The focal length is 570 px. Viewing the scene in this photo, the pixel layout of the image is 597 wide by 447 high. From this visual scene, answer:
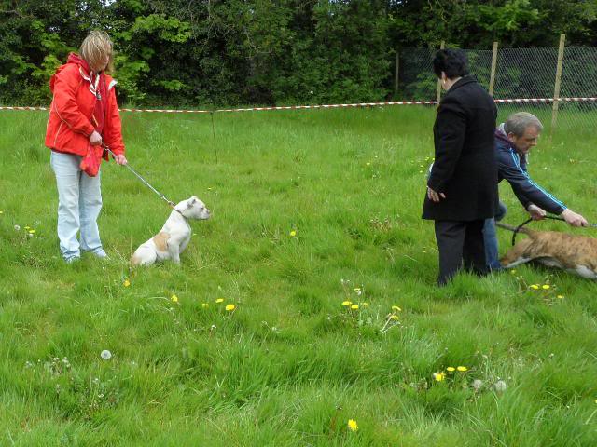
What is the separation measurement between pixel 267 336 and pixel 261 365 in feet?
1.58

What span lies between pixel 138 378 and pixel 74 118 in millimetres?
2731

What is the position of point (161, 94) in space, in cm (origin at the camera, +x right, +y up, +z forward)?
(-450, 425, 1864)

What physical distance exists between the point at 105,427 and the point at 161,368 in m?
0.64

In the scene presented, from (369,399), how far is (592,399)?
127 centimetres

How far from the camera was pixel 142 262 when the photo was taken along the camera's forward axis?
5.15 metres

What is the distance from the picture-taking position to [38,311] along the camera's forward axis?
13.8 ft

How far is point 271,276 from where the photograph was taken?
16.8 ft

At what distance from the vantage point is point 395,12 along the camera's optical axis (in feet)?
66.6

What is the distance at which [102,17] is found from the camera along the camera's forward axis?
17.0 m

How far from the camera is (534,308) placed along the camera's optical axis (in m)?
4.31

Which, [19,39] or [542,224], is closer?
[542,224]

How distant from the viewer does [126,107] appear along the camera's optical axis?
53.0 ft

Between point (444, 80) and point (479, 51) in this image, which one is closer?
point (444, 80)

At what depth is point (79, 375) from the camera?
10.6ft

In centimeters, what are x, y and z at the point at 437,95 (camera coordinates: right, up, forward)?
(392, 363, 1602)

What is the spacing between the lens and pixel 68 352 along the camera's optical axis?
357 cm

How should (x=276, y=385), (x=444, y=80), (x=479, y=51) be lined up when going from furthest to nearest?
(x=479, y=51), (x=444, y=80), (x=276, y=385)

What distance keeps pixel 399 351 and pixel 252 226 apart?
312 centimetres

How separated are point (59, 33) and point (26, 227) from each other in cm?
1347

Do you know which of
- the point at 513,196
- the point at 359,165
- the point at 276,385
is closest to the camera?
the point at 276,385

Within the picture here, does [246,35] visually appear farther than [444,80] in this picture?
Yes

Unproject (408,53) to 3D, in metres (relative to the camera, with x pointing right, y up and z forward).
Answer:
(3.67, 5.71, 18.98)
